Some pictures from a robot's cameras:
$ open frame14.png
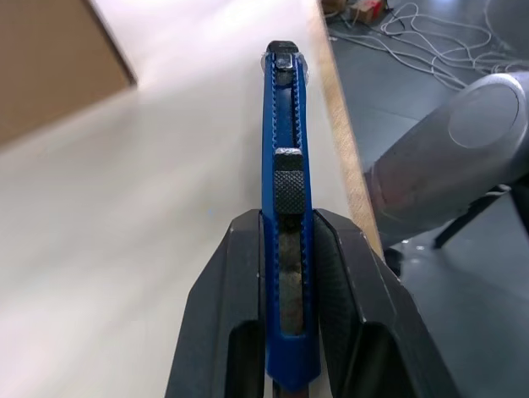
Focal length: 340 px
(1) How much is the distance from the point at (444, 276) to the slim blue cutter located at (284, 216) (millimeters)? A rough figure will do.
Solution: 886mm
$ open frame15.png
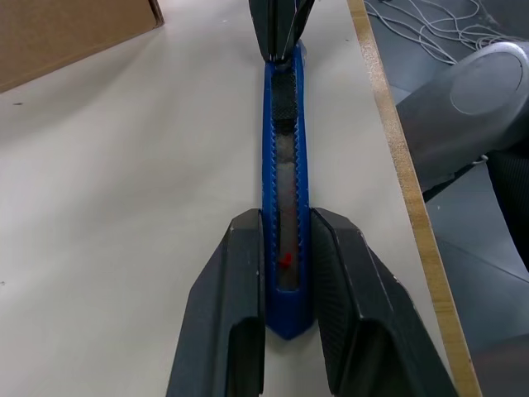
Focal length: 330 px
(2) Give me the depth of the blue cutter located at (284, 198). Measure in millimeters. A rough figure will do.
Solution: 99mm
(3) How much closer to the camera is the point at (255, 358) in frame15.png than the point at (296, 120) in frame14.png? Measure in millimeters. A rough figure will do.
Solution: 51mm
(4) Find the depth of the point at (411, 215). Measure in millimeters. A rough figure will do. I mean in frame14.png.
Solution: 361mm
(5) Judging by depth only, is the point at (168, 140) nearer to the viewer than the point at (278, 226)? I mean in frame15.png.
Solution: no
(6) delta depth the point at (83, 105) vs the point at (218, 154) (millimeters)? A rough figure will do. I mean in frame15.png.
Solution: 29mm
